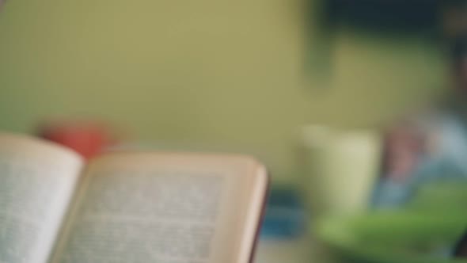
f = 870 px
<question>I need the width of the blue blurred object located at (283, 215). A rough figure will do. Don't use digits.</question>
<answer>ten centimetres</answer>
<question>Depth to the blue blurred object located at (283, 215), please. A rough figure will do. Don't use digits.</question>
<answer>one hundred seventy-seven centimetres</answer>
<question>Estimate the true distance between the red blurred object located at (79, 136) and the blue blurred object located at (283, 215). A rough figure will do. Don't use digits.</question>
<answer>forty-four centimetres</answer>
